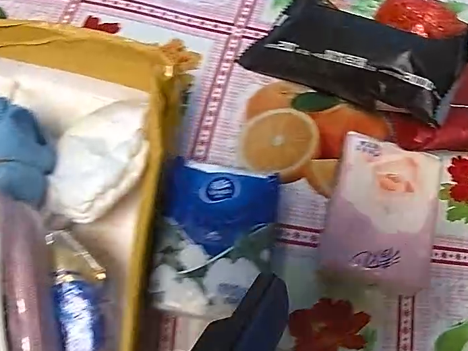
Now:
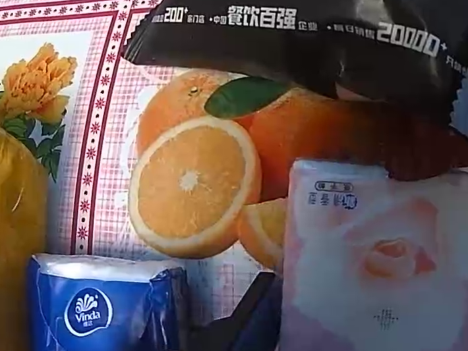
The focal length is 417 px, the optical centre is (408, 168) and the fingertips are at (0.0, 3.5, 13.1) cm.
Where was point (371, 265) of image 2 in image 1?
[383, 183]
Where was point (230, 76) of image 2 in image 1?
[307, 89]
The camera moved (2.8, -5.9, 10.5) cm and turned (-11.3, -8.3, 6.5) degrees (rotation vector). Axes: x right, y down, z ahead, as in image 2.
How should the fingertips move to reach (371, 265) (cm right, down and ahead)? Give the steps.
In image 1: (383, 183)
Lens distortion: small
With the camera's turn undone = (383, 183) rotated by (11.3, 8.3, -6.5) degrees = (441, 99)
Shift in y = 99 - 265 = -166 px
Pixels from centre = 99 - 168 = -69 px
Depth = (focal length * move down - pixels from centre * move ahead) / shift = (417 * (-5.9) - (-69) * 10.5) / (-166) = (-2460.3 - (-724.5)) / (-166) = -1735.8 / (-166) = 10.5 cm
Right of the camera = (x - centre x) * depth / focal length = (371 - 408) * 10.5 / 417 = -0.9 cm
Down from the camera = (y - centre y) * depth / focal length = (265 - 168) * 10.5 / 417 = 2.4 cm
Offset = (right, down, depth) - fingertips = (-0.9, 2.4, 10.5) - (0.0, 3.5, 13.1) = (-0.9, -1.1, -2.6) cm
Between the fingers? maybe
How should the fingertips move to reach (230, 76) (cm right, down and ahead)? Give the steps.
In image 1: (307, 89)
Lens distortion: large, but it has little effect on this depth
With the camera's turn undone = (307, 89) rotated by (11.3, 8.3, -6.5) degrees = (352, 12)
Shift in x = 352 - 230 = 122 px
Pixels from centre = 352 - 408 = -56 px
Depth = (focal length * move right - pixels from centre * move ahead) / shift = (417 * 2.8 - (-56) * 10.5) / 122 = (1167.6 - (-588)) / 122 = 1755.6 / 122 = 14.4 cm
Right of the camera ~ -6.7 cm
Down from the camera ~ -3.5 cm
Offset = (right, down, depth) - fingertips = (-6.7, -3.5, 14.4) - (0.0, 3.5, 13.1) = (-6.7, -7.0, 1.3) cm
Between the fingers? no
